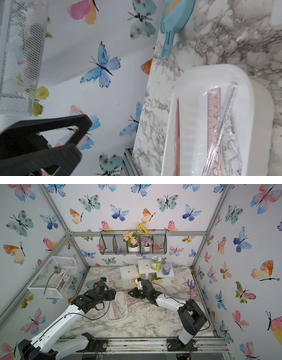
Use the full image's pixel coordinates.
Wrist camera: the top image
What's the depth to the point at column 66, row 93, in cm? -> 59.5 centimetres
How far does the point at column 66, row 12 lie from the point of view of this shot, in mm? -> 553 millimetres
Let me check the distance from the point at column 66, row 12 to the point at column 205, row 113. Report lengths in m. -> 0.479 metres
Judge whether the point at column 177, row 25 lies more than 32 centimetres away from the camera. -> yes
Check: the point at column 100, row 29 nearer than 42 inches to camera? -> yes
